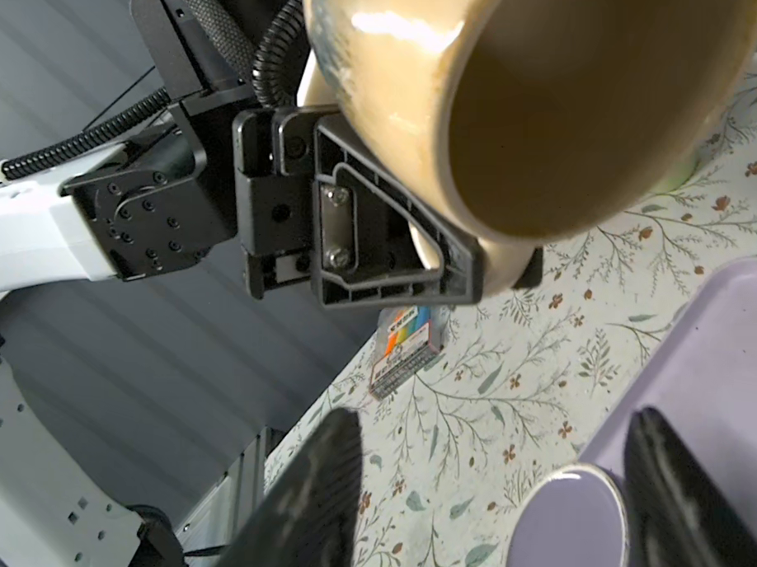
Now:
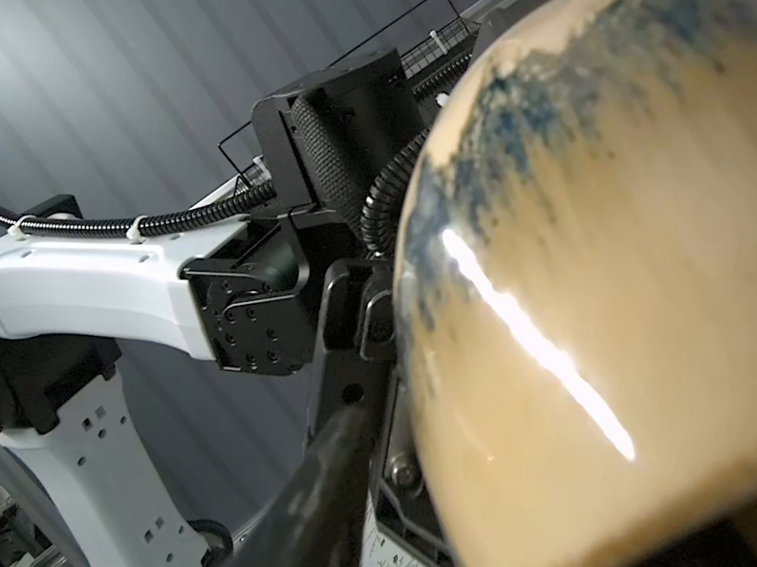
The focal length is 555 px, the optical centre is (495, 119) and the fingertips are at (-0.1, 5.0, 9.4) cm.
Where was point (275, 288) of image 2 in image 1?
[171, 177]
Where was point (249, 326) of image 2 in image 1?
[147, 220]
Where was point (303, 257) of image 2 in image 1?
[198, 143]
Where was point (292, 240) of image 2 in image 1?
[184, 129]
